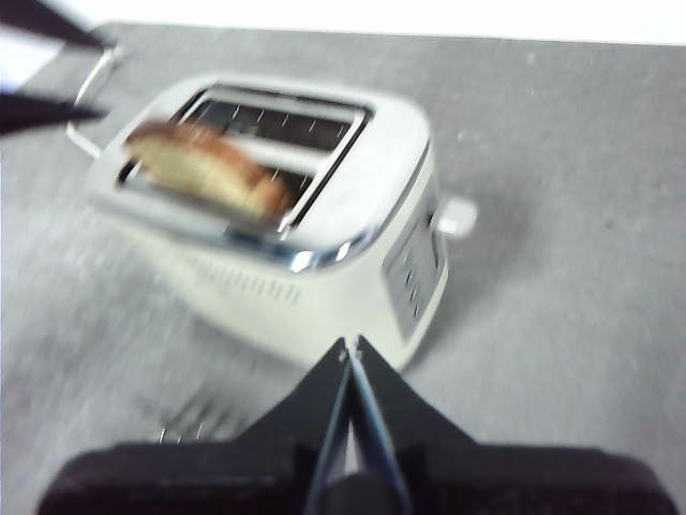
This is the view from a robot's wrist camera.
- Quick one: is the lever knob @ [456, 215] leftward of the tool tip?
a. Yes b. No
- b. No
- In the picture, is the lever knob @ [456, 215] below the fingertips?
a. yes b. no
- b. no
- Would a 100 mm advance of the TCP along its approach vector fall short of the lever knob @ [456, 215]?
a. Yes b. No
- a. Yes
